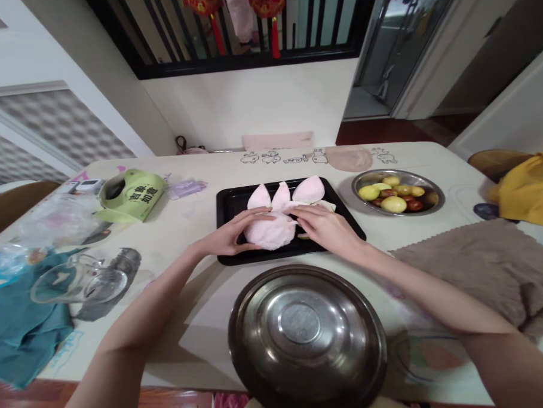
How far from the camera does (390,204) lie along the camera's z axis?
1.423ft

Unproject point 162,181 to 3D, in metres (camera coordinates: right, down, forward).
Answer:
(-0.360, -0.099, 0.606)

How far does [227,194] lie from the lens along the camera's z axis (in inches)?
20.53

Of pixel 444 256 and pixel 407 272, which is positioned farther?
pixel 444 256

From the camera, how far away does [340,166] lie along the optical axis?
0.64 metres

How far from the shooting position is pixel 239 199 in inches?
21.28

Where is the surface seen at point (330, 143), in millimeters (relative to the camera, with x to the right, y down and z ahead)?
(369, -509, 1192)

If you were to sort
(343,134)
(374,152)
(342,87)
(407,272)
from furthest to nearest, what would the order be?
(343,134)
(342,87)
(374,152)
(407,272)

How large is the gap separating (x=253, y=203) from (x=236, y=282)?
0.26 metres

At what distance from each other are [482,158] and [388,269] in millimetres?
694

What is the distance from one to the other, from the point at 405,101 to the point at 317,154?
243.0 cm

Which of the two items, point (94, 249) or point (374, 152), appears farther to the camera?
point (374, 152)

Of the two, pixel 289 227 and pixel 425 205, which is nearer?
pixel 289 227

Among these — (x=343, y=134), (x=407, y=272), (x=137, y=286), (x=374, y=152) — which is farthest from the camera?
(x=343, y=134)

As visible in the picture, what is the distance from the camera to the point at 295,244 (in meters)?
0.42

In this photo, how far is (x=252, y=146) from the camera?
116.9cm

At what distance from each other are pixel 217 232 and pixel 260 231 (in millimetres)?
83

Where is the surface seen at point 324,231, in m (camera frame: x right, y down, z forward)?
(0.085, 0.058, 0.309)

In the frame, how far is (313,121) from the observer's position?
1.07m

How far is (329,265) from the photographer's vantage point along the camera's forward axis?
0.40 m

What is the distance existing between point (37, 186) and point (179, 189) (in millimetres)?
1274

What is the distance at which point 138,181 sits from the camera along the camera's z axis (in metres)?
0.55

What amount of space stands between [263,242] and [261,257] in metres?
0.06
